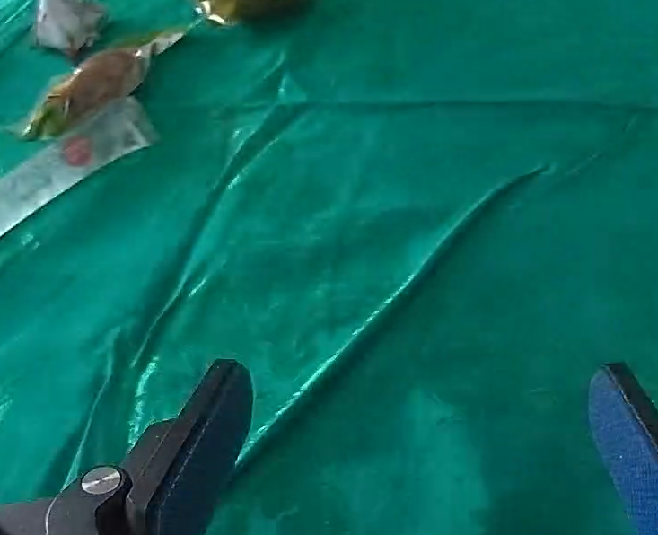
Prompt: Could you tell me how far apart the spot at pixel [577, 349] and the spot at pixel [247, 109] really are in centimeters?
Response: 16.5 centimeters

Prompt: How far does the spot at pixel [577, 349] lie from the point of view of this shot in centimeters?
Response: 14.2 centimeters

Prompt: What's the spatial distance between the spot at pixel [578, 399] and the spot at pixel [48, 399] in centimeters?
Response: 15.7 centimeters

Prompt: From this vantage point, how far off is the spot at pixel [109, 197] in centimeters?
Response: 21.1 centimeters

